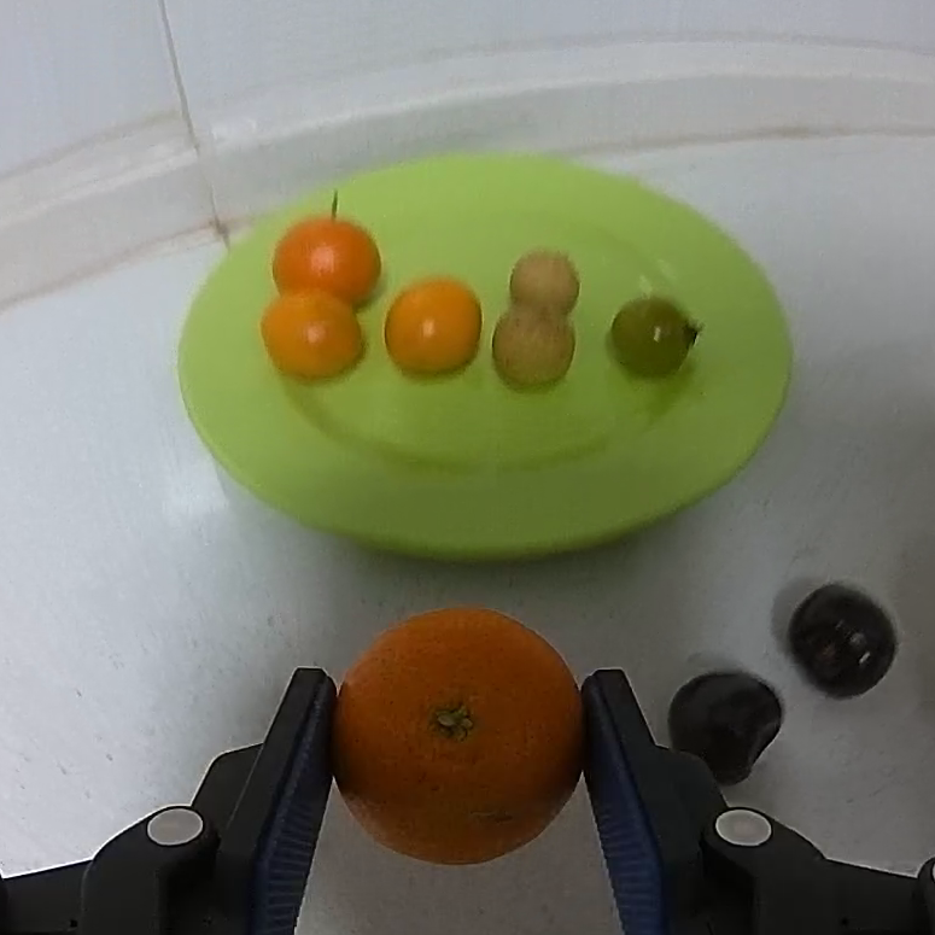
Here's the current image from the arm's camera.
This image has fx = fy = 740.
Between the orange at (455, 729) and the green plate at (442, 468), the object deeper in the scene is the green plate.
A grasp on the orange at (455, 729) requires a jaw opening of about 36 millimetres.
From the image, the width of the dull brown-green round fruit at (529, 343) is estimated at 26 millimetres.
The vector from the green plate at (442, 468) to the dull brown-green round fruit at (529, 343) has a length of 49 millimetres.
